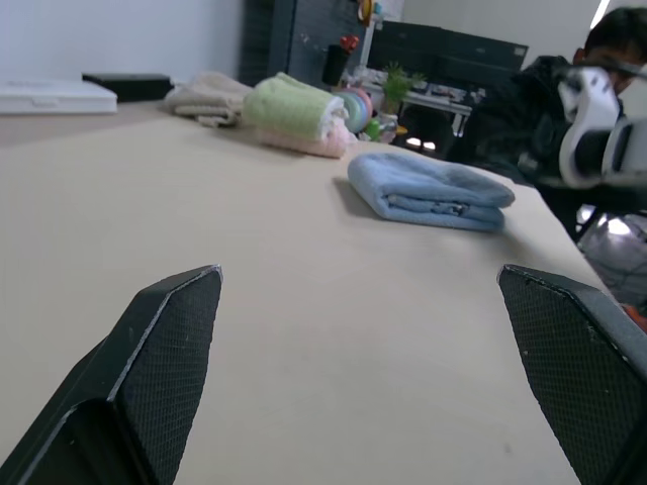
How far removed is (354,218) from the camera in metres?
0.390

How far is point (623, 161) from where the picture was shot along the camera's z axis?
313 mm

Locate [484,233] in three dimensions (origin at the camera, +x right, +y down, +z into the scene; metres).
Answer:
(0.169, -0.012, 0.418)

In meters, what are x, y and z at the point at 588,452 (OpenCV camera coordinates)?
(0.045, 0.035, 0.067)

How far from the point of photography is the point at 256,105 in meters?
0.549

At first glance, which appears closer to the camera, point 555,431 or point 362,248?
point 555,431

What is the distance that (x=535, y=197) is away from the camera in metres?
0.586

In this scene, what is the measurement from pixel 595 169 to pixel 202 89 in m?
0.578

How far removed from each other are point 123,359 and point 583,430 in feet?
0.256

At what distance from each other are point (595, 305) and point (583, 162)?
0.339 metres

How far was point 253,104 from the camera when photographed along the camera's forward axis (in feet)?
1.803

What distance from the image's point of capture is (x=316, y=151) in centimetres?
58.1

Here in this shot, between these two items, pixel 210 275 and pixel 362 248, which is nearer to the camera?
pixel 210 275

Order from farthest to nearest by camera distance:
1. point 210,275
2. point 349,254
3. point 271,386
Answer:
1. point 349,254
2. point 271,386
3. point 210,275

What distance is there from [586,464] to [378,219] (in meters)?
0.338

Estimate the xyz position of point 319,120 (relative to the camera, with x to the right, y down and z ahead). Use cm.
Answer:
(-0.5, -16.8, 53.8)

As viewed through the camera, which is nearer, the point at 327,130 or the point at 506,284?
the point at 506,284

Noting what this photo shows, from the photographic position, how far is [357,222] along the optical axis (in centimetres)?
38.3

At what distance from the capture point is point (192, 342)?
83 millimetres

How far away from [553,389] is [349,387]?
4.66 inches

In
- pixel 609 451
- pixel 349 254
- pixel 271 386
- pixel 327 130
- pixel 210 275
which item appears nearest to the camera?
pixel 609 451

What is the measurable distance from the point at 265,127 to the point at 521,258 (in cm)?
36.9

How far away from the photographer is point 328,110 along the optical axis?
1.794 ft
